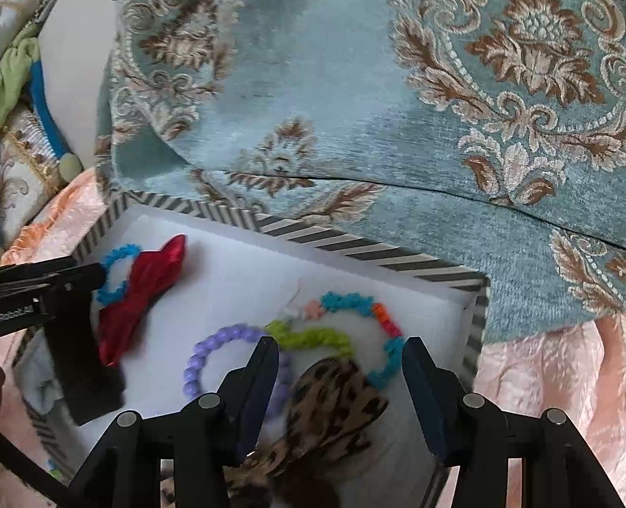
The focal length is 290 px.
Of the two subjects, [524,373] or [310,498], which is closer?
[310,498]

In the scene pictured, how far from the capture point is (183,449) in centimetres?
5.5

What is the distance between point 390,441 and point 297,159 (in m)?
0.200

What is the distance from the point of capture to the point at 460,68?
142 mm

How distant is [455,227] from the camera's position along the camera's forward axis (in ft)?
0.586

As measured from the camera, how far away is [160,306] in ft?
0.648

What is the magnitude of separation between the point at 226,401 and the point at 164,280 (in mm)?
138

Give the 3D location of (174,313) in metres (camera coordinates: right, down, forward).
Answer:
(-0.100, 0.041, 0.191)

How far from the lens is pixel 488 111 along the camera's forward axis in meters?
0.148

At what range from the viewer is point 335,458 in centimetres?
11.1

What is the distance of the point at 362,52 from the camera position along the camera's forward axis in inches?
6.51

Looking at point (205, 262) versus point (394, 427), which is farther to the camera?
point (205, 262)

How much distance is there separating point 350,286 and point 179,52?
0.286m

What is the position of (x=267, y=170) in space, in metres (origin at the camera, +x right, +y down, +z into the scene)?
(-0.039, -0.070, 0.236)

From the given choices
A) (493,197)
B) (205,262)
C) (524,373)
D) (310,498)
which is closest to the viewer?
(310,498)

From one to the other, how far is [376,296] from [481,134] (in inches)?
5.02

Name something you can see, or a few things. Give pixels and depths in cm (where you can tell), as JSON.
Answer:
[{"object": "blue bead bracelet", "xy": [117, 273]}, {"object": "red bow", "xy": [143, 299], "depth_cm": 18.4}, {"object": "purple bead bracelet", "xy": [220, 360]}, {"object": "multicolour bead bracelet", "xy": [357, 332]}, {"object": "leopard-print bow", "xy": [333, 403], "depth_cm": 11.3}]

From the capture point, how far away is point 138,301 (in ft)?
0.598
